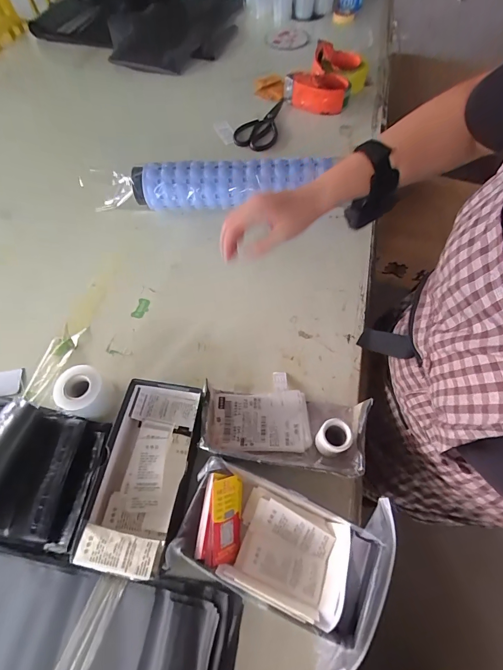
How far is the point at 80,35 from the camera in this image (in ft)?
3.773

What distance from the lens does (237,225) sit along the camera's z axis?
0.431m

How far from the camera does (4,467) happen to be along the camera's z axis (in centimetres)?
46.3

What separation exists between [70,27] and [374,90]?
3.304 feet

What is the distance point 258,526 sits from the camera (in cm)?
43.1

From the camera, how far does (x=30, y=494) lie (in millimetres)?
488

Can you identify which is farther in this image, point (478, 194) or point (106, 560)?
point (106, 560)

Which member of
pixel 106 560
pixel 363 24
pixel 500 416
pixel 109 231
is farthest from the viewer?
pixel 363 24

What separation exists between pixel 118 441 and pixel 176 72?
1.142 m

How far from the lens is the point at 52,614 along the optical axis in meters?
0.402

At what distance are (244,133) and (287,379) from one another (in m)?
0.656

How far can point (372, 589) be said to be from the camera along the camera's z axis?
0.375m

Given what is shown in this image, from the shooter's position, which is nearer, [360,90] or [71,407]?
[71,407]

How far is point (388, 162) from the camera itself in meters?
0.411

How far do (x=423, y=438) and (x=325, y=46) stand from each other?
968 mm

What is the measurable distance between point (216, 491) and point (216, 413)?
0.394 feet

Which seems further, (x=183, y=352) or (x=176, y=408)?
(x=183, y=352)

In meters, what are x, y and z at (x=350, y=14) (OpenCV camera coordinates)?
(0.311, -1.014, 1.075)

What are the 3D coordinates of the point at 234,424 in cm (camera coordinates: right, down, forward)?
(-2.5, 13.2, 50.9)

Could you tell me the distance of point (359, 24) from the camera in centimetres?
107.1

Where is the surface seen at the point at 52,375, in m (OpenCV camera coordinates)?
(-0.321, 0.065, 0.551)

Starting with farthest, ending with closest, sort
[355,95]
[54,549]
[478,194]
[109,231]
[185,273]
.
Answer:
[355,95] → [109,231] → [185,273] → [54,549] → [478,194]

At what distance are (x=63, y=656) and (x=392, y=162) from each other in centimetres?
67.9
